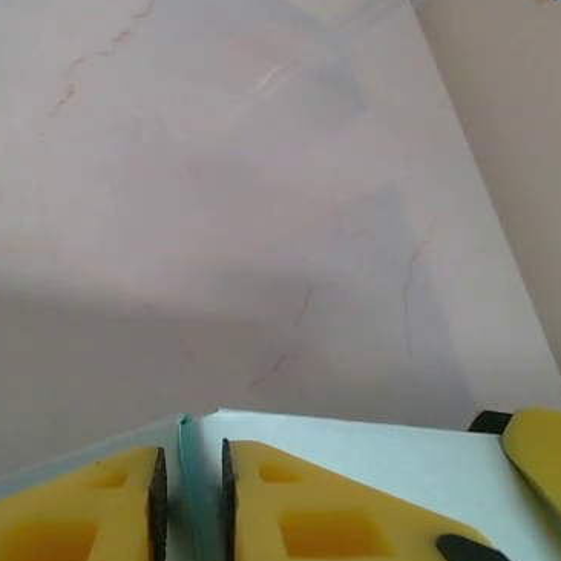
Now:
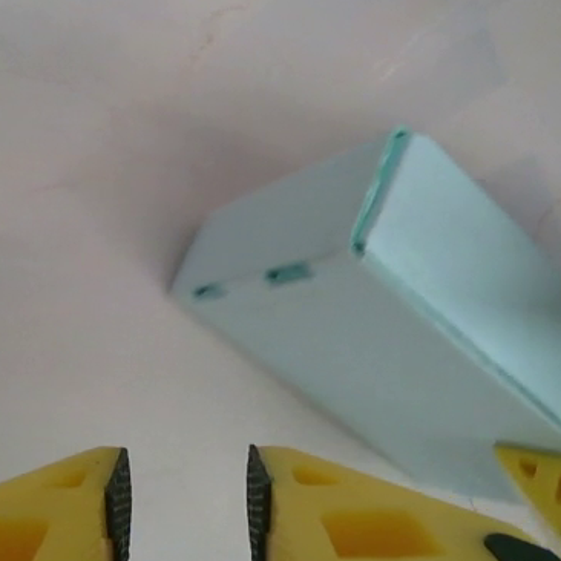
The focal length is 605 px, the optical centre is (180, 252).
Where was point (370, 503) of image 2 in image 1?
on the gripper
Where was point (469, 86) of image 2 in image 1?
[340, 129]
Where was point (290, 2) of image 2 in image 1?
[160, 45]
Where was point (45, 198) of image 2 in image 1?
out of view
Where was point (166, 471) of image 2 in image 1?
out of view
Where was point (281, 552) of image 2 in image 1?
on the gripper
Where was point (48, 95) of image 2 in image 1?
out of view
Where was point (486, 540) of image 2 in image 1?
on the gripper
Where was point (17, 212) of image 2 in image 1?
out of view
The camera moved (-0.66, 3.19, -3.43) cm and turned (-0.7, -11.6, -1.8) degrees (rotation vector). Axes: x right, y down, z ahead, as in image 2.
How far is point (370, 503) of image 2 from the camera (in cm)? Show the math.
Match in image 1: it moves with the camera, so can't triangulate
Depth ~ 7.1 cm
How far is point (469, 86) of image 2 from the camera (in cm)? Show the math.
Match in image 1: (340, 129)
Lens distortion: small
With the camera's turn undone = (340, 129) rotated by (0.7, 11.6, 1.8) degrees = (486, 119)
Parallax in y = 119 - 86 = 33 px
Pixels from centre = 119 - 252 = -133 px
Depth = (focal length * move down - pixels from centre * move ahead) / parallax = (605 * 3.19 - (-133) * (-3.43)) / 33 = (1929.95 - 456.19) / 33 = 1473.76 / 33 = 44.7 cm
